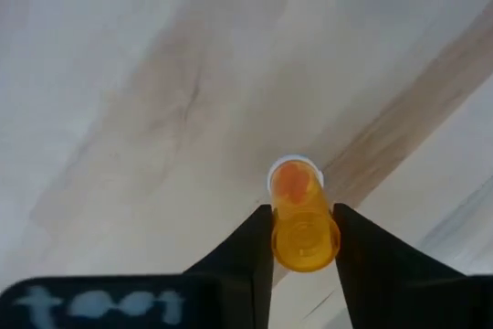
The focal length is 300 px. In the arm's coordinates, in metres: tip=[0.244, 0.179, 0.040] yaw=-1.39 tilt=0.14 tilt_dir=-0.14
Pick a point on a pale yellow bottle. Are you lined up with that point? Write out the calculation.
Pale yellow bottle: at (307, 234)
Going straight down, the gripper lands at: (307, 219)
Error right in the picture ≈ -0.003 m
Error up in the picture ≈ 0.003 m
Picture right, in the arm's axes = (cos(yaw), sin(yaw)) = (cos(-1.39), sin(-1.39)) = (0.180, -0.984)
Picture up, in the arm's axes = (-sin(yaw), cos(yaw)) = (0.984, 0.180)
Move = error right · picture right + error up · picture up = -0.003 · (0.180, -0.984) + 0.003 · (0.984, 0.180) = (0.002, 0.003) m
Target = tip + move = (0.244, 0.179) + (0.002, 0.003) = (0.246, 0.182) m
Distance to move = √(0.002² + 0.003²) = 0.004 m
Lined up (within 0.02 m)? 0.004 < 0.02, so yes
